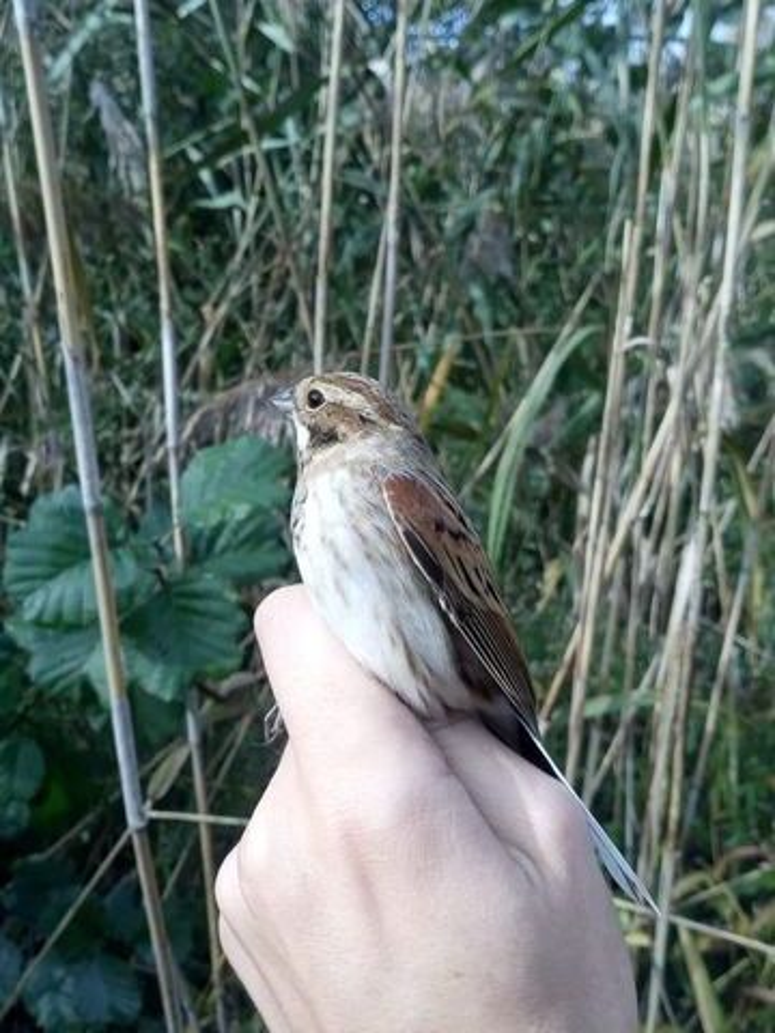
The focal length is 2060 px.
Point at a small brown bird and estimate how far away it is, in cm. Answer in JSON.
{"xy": [407, 571], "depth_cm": 43.9}
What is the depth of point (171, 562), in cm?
53.1
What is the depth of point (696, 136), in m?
0.528
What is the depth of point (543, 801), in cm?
38.2
